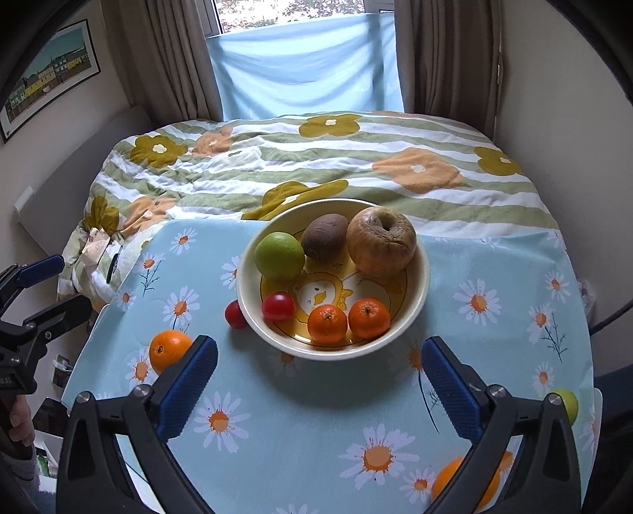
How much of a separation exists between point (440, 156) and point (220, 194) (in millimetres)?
773

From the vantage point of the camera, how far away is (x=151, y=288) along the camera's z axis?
307mm

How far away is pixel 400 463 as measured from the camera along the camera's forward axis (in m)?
0.152

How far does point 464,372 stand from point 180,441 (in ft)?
0.884

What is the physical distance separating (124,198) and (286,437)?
108.8cm

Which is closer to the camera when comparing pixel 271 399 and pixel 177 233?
pixel 271 399

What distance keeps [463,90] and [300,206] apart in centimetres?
132.0

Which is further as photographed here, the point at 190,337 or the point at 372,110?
the point at 372,110

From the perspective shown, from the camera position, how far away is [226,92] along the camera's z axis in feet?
3.869

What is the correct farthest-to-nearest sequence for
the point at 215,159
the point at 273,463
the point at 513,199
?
the point at 215,159 → the point at 513,199 → the point at 273,463

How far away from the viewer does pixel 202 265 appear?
1.041 feet

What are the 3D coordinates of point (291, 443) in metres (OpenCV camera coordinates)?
(-0.023, 0.157, 0.178)

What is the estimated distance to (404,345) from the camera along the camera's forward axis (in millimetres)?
219

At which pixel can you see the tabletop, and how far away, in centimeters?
[301,427], 18.7 centimeters

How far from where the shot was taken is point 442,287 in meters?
0.249

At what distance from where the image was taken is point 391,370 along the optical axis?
0.680 feet

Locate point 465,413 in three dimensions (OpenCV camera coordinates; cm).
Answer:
(5.3, 5.1, 6.3)

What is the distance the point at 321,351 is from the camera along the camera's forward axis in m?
0.197
